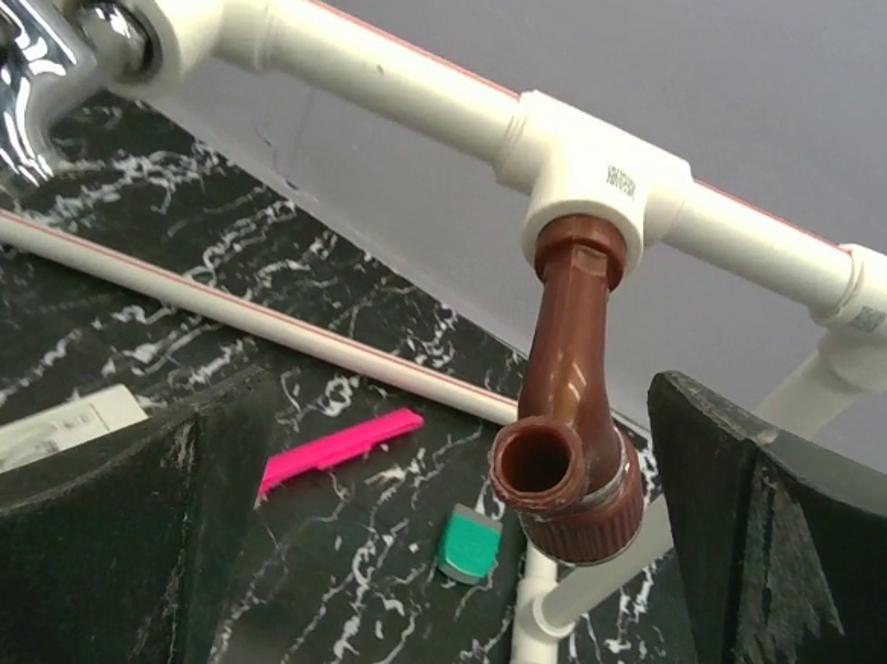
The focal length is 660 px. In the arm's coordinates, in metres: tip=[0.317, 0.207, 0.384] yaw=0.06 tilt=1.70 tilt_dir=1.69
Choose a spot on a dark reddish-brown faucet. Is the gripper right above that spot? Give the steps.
Dark reddish-brown faucet: pixel (563, 457)
Going straight down, the gripper lands: below the image
Gap right in the image ≈ 0.021 m
Gap up in the image ≈ -0.018 m (measured parallel to the ground, though from here the point appears above the landing spot)
Image right, in the arm's axes = (cos(yaw), sin(yaw)) = (cos(0.06), sin(0.06)) = (0.998, 0.060)
Image up, in the arm's axes = (-sin(yaw), cos(yaw)) = (-0.060, 0.998)
Move = gap right × image right + gap up × image up = 0.021 × (0.998, 0.060) + (-0.018) × (-0.060, 0.998) = (0.022, -0.017) m
Goal = tip + move = (0.317, 0.207) + (0.022, -0.017) = (0.339, 0.190) m
Length of the move = √(0.022² + (-0.017)²) = 0.028 m
Lined up (within 0.02 m)? 0.028 ≥ 0.02, so no
